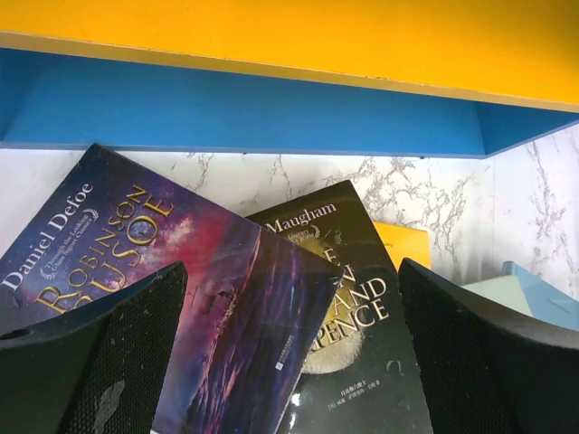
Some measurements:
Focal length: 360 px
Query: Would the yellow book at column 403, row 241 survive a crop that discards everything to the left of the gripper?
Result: yes
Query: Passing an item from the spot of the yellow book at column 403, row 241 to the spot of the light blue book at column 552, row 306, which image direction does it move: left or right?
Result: right
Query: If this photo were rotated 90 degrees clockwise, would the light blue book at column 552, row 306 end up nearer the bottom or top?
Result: bottom
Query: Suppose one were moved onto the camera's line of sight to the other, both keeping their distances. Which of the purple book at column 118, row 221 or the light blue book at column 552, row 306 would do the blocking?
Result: the purple book
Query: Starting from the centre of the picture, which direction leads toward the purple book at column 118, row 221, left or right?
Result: left
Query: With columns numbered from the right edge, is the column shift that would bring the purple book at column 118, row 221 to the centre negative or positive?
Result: negative
